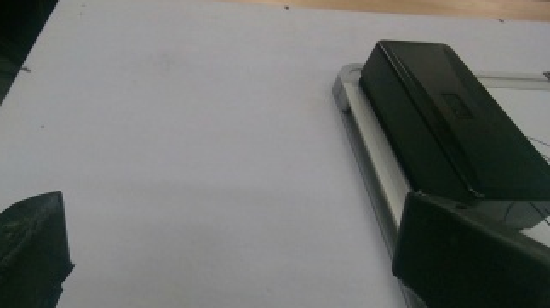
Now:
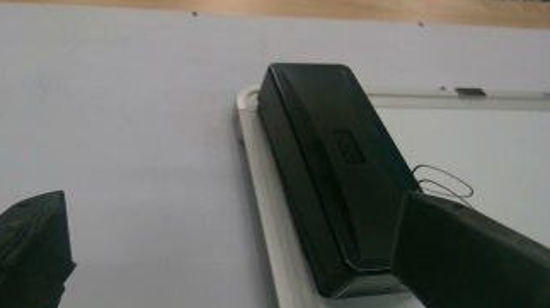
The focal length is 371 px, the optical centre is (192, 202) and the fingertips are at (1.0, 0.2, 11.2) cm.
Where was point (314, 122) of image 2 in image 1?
[423, 85]
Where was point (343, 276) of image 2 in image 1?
[467, 200]
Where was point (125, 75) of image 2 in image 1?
[234, 54]
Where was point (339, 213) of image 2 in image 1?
[457, 153]
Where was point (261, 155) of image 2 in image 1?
[367, 118]
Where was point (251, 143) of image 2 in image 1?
[358, 110]
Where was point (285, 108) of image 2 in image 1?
[395, 74]
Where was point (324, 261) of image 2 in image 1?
[444, 192]
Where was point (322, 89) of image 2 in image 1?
[428, 61]
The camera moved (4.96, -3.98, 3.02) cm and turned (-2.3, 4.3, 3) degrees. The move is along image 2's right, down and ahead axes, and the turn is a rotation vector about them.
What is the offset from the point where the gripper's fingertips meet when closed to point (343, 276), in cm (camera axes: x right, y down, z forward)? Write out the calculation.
Same point in image 1: (467, 200)
Lens distortion: small
Corrected for the turn = (467, 200) rotated by (2.3, -4.3, -3) degrees = (426, 173)
Parallax in y = 173 − 276 = -103 px
Pixels from centre = 173 − 202 = -29 px
Depth = (focal length × move down − pixels from centre × move ahead) ÷ parallax = (371 × (-3.98) − (-29) × 3.02) ÷ (-103) = (-1476.58 − (-87.58)) ÷ (-103) = -1389 ÷ (-103) = 13.5 cm
Right of the camera = (x − centre x) × depth ÷ focal length = (343 − 192) × 13.5 ÷ 371 = 5.5 cm
Down from the camera = (y − centre y) × depth ÷ focal length = (276 − 202) × 13.5 ÷ 371 = 2.7 cm
From the fingertips = (right, down, depth) − fingertips = (5.5, 2.7, 13.5) − (1.0, 0.2, 11.2) = (4.5, 2.5, 2.3) cm
If I closed now, would that point be between the fingertips? no
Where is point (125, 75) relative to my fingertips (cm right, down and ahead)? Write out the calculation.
Same point in image 1: (234, 54)
Lens distortion: small
Corrected for the turn = (234, 54) rotated by (2.3, -4.3, -3) degrees = (198, 36)
Parallax in x = 198 − 125 = 73 px
Pixels from centre = 198 − 192 = 6 px
Depth = (focal length × move right − pixels from centre × move ahead) ÷ parallax = (371 × 4.96 − 6 × 3.02) ÷ 73 = (1840.16 − 18.12) ÷ 73 = 1822.04 ÷ 73 = 25.0 cm
Right of the camera = (x − centre x) × depth ÷ focal length = (125 − 192) × 25.0 ÷ 371 = -4.5 cm
Down from the camera = (y − centre y) × depth ÷ focal length = (75 − 202) × 25.0 ÷ 371 = -8.6 cm
From the fingertips = (right, down, depth) − fingertips = (-4.5, -8.6, 25.0) − (1.0, 0.2, 11.2) = (-5.5, -8.8, 13.8) cm
If I closed now, would that point be between the fingertips? no
